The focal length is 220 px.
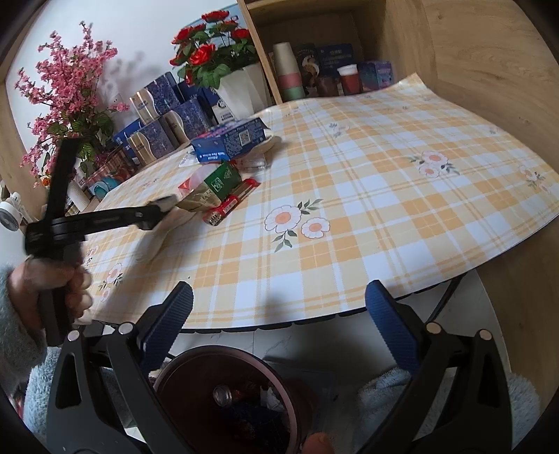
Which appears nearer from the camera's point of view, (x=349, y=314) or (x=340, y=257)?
(x=349, y=314)

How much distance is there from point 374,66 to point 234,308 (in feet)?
2.572

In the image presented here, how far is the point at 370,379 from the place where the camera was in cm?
42.4

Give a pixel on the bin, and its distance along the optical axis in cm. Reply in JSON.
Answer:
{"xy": [230, 394], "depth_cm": 31.3}

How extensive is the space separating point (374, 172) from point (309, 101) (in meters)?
0.432

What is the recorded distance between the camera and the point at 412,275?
13.2 centimetres

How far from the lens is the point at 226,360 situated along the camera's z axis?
0.985ft

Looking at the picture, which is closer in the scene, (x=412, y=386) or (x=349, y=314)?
(x=412, y=386)

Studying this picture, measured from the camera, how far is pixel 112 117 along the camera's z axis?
818mm

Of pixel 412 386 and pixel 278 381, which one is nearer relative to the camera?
pixel 412 386

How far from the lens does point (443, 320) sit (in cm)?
44.8

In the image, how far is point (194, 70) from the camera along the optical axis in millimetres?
472

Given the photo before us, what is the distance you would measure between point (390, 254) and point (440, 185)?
0.111 metres

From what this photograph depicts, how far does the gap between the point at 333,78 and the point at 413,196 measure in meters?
0.574

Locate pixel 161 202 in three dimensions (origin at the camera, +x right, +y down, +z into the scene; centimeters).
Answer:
(-15.6, -2.8, 25.2)

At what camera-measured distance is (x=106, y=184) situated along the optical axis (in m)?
0.703

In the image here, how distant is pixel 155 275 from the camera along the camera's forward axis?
0.217 m

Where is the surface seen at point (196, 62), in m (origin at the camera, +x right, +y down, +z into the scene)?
(-0.220, -0.423, 0.414)
